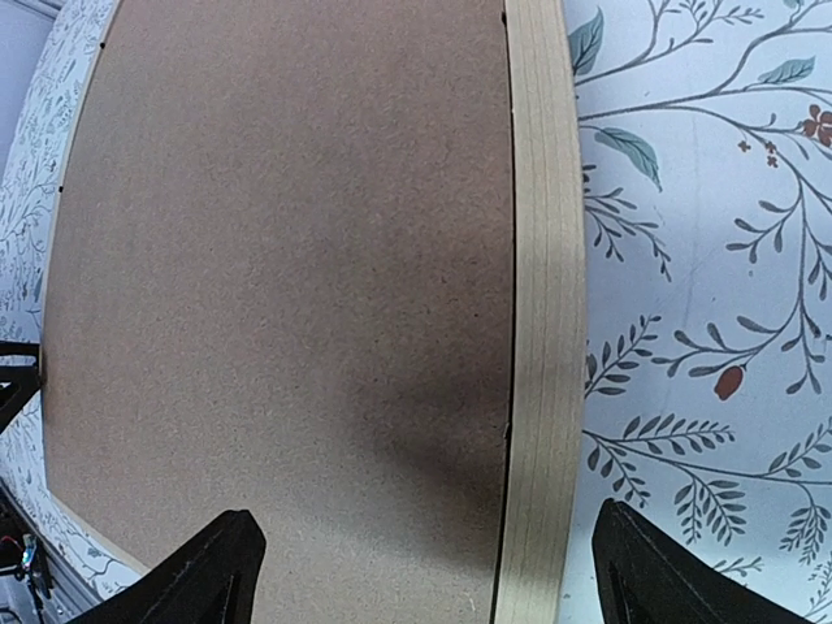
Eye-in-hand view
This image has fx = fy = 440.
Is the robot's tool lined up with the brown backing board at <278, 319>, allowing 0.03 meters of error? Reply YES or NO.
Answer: NO
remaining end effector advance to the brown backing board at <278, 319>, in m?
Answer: 0.084 meters
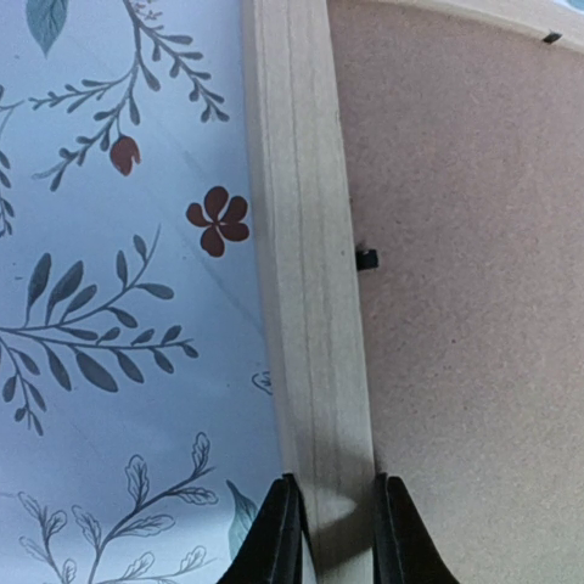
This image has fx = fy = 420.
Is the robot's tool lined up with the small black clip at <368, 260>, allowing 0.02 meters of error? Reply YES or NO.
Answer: NO
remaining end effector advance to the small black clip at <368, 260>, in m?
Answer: 0.037 meters
